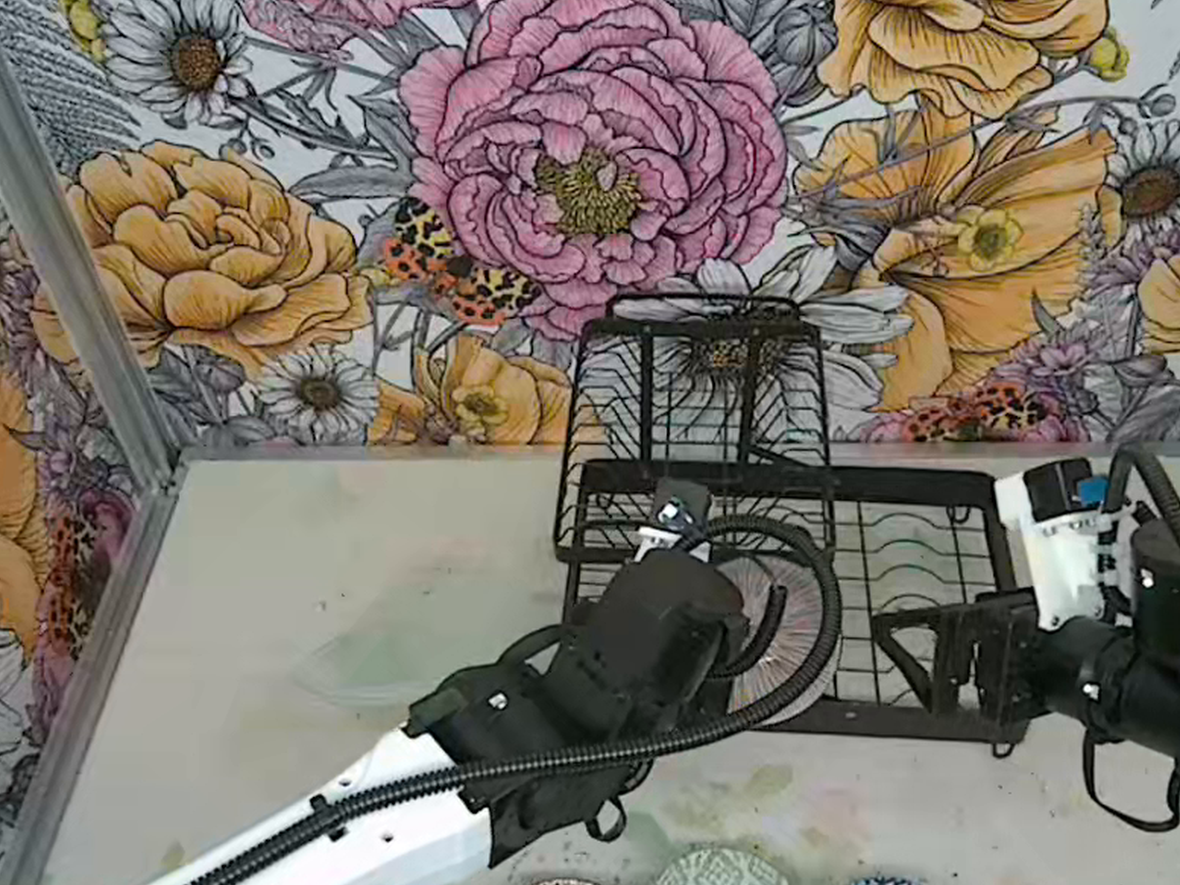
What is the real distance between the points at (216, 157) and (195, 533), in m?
0.381
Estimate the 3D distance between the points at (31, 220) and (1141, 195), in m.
0.992
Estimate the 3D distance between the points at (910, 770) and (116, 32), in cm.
89.4
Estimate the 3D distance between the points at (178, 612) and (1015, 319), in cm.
87.0
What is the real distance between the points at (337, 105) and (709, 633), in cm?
66.7
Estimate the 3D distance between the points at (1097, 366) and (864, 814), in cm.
55.4
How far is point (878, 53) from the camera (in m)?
0.950
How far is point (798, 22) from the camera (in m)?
0.933
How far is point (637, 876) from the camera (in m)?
0.934
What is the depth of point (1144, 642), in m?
0.575
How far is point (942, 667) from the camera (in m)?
0.642
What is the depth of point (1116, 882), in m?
0.932
